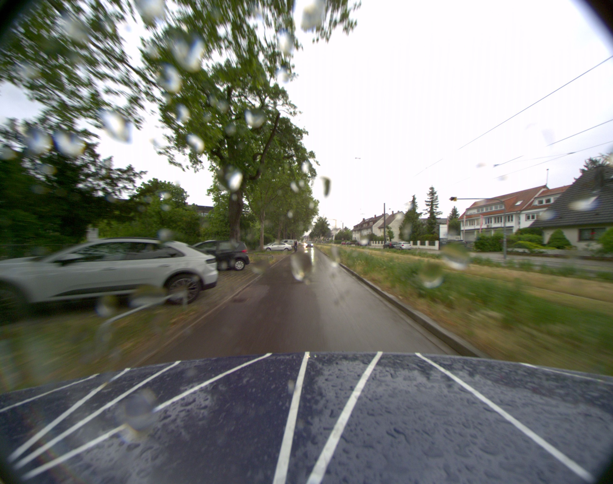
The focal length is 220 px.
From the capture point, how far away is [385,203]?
181 feet

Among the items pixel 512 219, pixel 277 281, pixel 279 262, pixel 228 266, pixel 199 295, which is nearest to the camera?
pixel 199 295

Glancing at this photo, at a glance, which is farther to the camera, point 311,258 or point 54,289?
point 311,258

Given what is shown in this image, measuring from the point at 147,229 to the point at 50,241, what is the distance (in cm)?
772

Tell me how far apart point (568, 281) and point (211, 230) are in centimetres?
2779

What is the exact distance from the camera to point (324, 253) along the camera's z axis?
27.0 metres

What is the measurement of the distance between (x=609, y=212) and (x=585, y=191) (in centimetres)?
522

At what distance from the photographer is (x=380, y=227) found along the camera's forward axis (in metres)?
75.0

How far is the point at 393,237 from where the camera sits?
185ft

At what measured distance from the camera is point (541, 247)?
22094 mm

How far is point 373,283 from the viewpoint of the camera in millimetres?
7388

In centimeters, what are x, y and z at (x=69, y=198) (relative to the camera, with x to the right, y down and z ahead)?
(-1012, -195, 915)

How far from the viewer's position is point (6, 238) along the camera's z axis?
667cm

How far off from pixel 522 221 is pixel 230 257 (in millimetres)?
60736

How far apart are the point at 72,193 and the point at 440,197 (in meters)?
46.1

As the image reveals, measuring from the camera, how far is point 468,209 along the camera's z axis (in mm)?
60774

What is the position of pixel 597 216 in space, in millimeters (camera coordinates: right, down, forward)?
(25459, -2452, 18918)

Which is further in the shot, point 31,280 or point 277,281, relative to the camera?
point 277,281

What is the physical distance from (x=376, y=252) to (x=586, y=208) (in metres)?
19.6

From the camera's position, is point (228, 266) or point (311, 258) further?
point (311, 258)

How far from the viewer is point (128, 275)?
15.5 feet

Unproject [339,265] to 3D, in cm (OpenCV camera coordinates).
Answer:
(206, 132, 1372)

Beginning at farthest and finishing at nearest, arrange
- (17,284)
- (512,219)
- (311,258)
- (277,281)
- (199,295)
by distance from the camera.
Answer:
1. (512,219)
2. (311,258)
3. (277,281)
4. (199,295)
5. (17,284)
